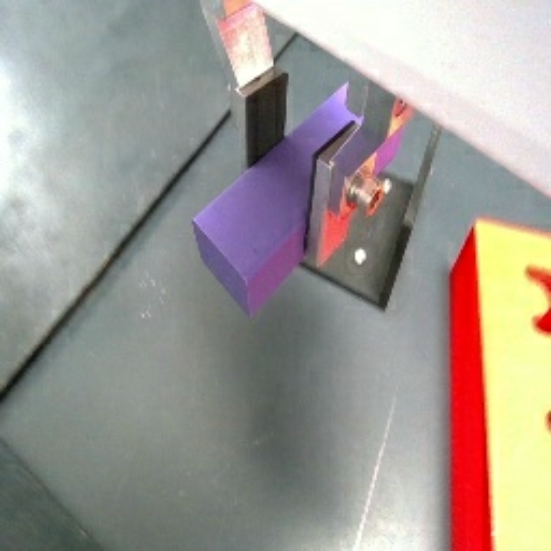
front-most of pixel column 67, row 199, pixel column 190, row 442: pixel column 190, row 442
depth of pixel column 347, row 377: 25 cm
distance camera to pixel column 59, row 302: 27 cm
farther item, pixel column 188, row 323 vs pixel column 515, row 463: pixel column 188, row 323
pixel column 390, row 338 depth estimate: 26 cm
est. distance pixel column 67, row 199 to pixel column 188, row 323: 13 cm
